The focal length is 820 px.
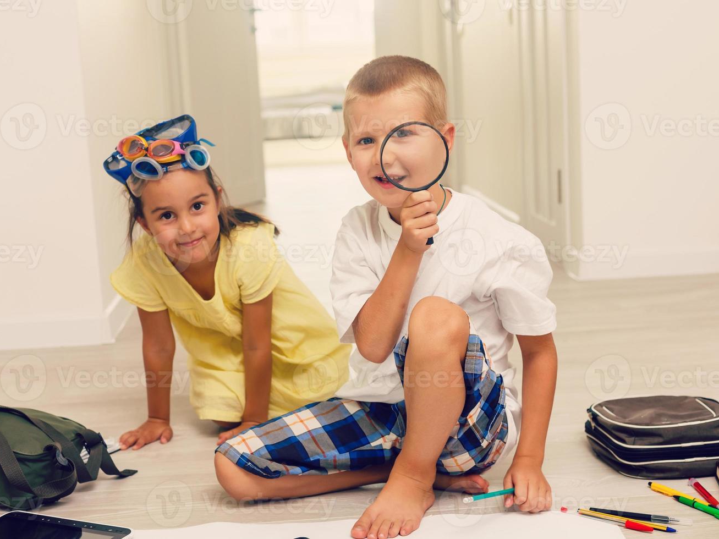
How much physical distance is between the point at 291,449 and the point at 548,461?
48 cm

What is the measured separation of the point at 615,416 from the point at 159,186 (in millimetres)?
942

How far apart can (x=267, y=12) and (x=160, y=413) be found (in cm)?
761

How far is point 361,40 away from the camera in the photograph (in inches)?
342

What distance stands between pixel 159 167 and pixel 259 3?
22.3ft

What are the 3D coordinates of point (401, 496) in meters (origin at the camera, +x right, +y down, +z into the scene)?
(0.06, 0.35, 1.26)

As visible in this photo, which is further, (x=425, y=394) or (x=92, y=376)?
(x=92, y=376)

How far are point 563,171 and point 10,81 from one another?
194cm

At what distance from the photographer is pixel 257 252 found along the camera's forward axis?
1.69 metres

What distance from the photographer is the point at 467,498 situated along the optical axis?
51.0 inches

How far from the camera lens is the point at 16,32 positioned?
2351 mm

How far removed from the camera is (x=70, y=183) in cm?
244

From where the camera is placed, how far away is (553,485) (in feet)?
4.60

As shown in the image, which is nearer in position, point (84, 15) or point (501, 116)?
point (84, 15)

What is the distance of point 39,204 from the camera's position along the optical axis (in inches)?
95.9

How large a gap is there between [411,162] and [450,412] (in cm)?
37

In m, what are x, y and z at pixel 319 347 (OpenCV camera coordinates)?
(-0.09, 0.17, 1.80)

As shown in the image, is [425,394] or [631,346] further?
[631,346]

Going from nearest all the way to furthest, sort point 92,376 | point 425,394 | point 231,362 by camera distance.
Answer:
point 425,394
point 231,362
point 92,376

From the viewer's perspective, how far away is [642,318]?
2440 mm

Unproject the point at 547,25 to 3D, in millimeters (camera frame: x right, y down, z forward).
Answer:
(726, -947, 3187)

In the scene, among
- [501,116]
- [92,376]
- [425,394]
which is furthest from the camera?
[501,116]

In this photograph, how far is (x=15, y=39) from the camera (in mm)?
2356
